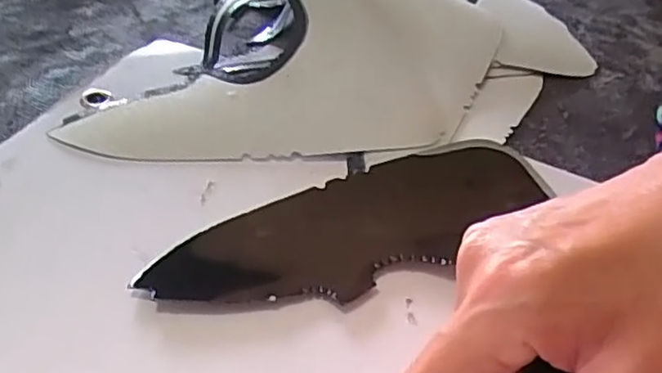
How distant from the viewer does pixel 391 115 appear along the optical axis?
1.069ft

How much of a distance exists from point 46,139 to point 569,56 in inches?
12.42

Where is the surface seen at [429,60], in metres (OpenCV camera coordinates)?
(0.057, -0.074, 0.370)

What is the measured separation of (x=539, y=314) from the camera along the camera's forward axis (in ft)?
0.537

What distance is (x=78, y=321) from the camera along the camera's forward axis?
225 millimetres

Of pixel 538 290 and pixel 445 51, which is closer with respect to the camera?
pixel 538 290

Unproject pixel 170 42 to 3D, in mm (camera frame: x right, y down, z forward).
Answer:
(-96, -85, 377)

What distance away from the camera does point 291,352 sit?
0.729 ft

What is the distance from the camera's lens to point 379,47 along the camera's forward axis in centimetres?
36.1

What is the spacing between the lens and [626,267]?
16.8 cm

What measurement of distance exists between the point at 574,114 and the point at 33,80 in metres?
0.300

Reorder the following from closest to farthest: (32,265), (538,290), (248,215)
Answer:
(538,290) < (32,265) < (248,215)

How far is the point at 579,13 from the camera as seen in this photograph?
0.471 meters

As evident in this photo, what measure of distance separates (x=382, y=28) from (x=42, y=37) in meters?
0.202

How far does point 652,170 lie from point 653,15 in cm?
35.2

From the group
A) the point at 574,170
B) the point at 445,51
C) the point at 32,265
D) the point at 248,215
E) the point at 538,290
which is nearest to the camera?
the point at 538,290

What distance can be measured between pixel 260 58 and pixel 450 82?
0.111 meters

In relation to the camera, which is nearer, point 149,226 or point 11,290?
point 11,290

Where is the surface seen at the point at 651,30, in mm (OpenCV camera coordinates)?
(238, -116, 471)

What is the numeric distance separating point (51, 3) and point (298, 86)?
0.195m

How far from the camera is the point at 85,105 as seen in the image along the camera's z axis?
320 mm

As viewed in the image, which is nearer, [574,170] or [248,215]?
[248,215]

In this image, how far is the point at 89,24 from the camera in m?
0.392
